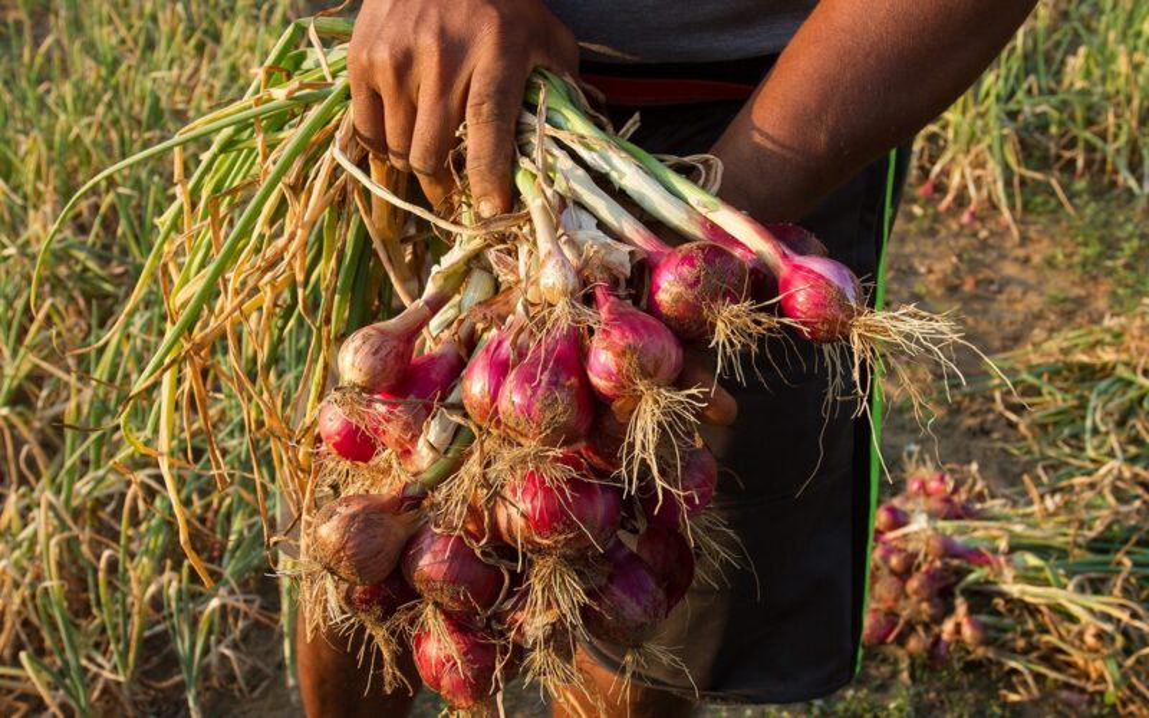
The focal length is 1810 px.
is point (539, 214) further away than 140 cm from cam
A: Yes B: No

B

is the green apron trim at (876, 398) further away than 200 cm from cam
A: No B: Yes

A

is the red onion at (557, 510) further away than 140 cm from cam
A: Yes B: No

B

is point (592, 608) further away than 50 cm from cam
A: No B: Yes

B

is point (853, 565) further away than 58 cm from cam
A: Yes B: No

A

